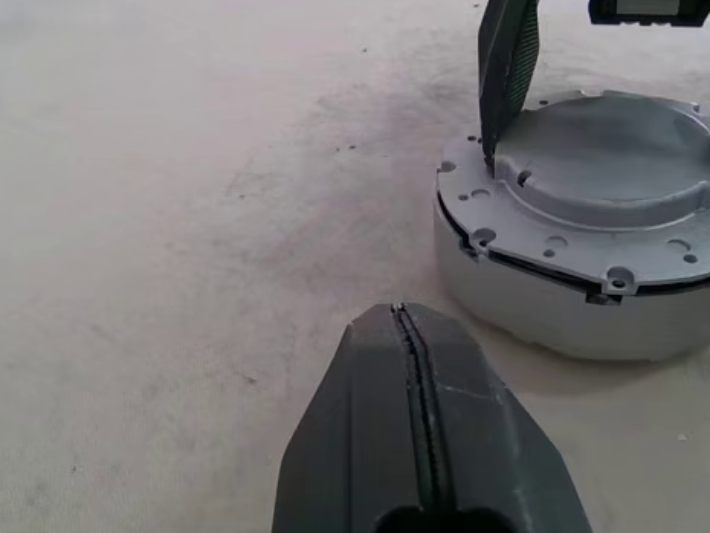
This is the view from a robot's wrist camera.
What's the camera's distance to the spot at pixel x=122, y=271?
That's 8.5 inches.

What's the camera's distance to the spot at pixel x=643, y=275?
That's 5.8 inches.

What's the camera's distance to the spot at pixel x=213, y=364?
That's 6.9 inches.

